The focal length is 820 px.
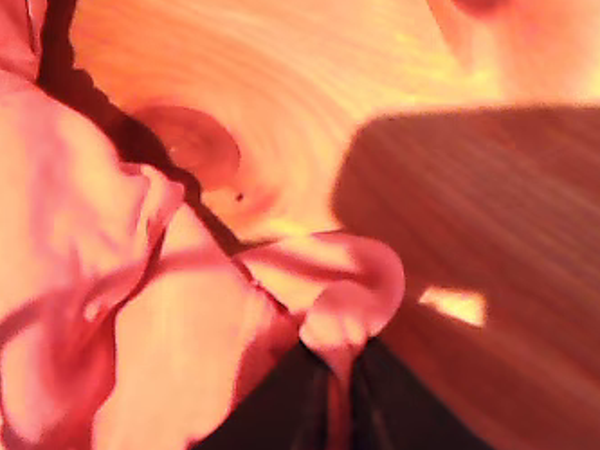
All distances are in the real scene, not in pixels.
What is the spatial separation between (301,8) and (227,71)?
2.3 cm

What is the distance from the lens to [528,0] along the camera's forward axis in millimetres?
165

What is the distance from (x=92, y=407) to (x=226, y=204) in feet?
0.170

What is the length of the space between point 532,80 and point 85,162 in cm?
9.3

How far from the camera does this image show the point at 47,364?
162 mm

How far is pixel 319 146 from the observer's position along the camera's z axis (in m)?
0.180

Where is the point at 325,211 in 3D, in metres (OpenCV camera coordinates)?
(0.005, -0.003, 0.178)

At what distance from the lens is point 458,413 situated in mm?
162

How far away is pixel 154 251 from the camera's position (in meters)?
0.168

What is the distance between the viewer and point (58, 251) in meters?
0.164

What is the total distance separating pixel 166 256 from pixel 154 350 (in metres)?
0.018

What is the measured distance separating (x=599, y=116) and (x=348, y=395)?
0.079 metres

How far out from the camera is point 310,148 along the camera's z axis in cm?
18.1

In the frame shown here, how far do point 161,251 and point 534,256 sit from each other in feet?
0.243

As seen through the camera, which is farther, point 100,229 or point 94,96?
point 94,96

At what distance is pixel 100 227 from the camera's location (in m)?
0.167

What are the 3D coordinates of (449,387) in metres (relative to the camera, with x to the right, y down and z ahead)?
(0.030, 0.032, 0.164)

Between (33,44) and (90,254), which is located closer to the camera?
(90,254)

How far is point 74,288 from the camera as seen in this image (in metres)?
0.163

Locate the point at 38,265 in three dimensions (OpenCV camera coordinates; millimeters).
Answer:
(-51, 8, 163)
